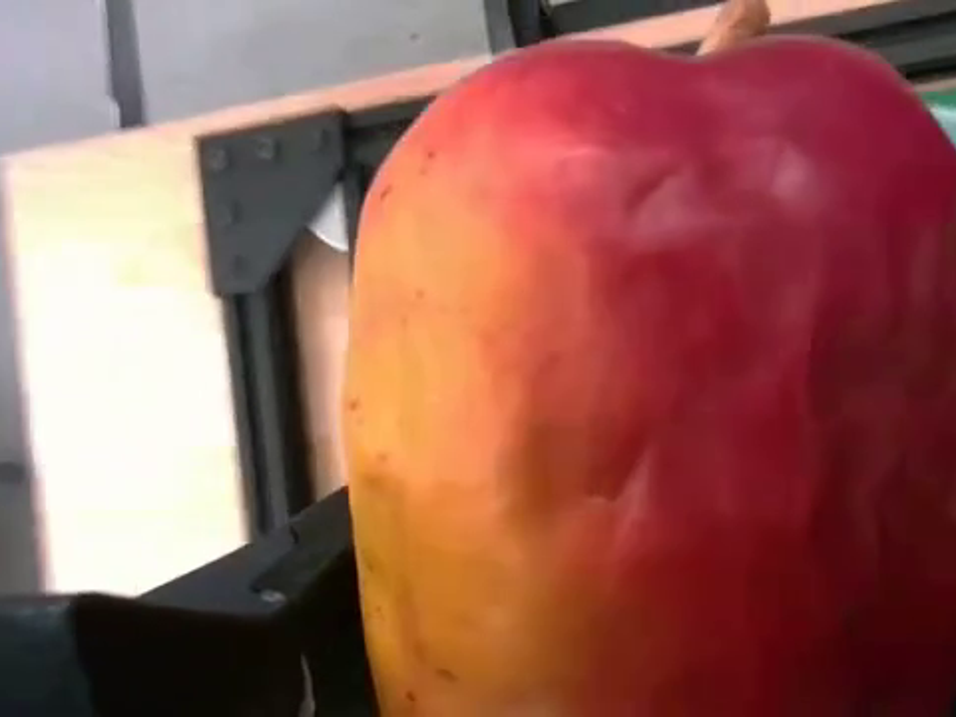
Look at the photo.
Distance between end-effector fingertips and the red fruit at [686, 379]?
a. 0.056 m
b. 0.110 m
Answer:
a
